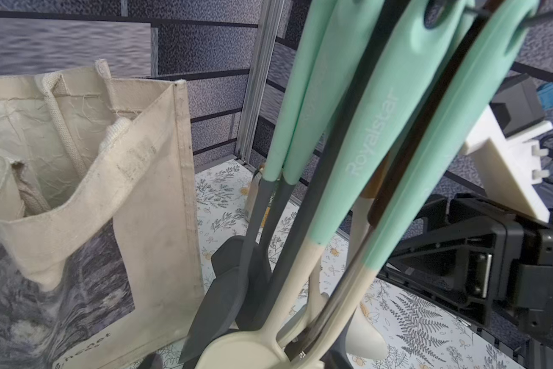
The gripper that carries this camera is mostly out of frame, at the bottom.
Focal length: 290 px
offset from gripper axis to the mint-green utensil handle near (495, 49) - right by 8.2 cm; up by 8.8 cm
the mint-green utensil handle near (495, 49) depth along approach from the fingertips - 4.0 cm
